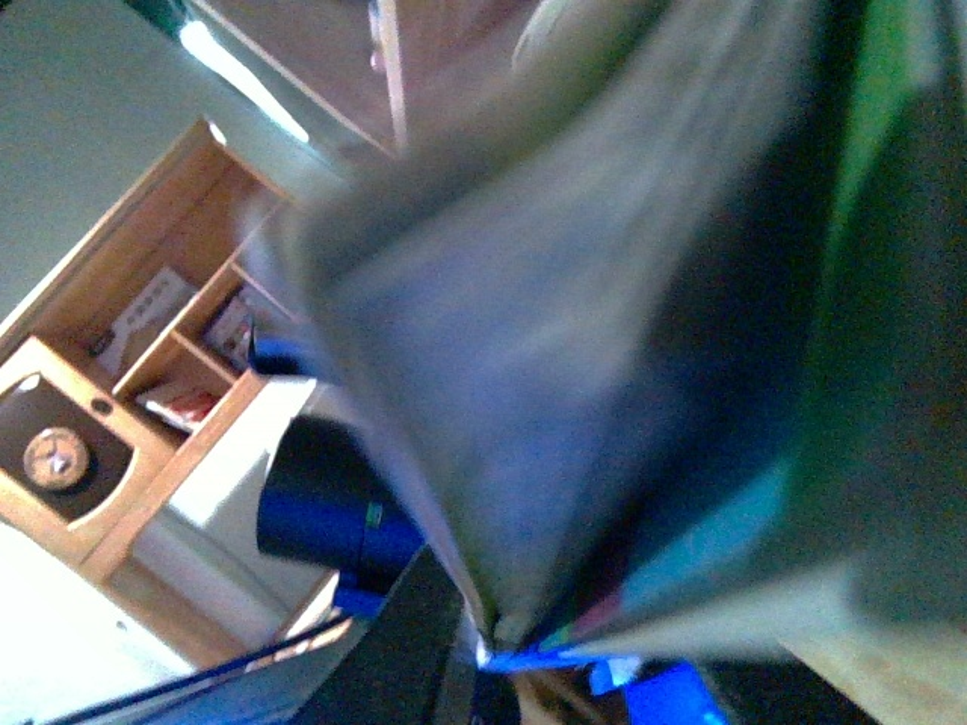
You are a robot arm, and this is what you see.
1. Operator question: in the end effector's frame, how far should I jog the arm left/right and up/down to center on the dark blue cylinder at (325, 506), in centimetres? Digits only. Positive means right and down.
(-6.0, 6.7)
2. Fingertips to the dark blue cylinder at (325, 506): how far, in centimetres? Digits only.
11.5
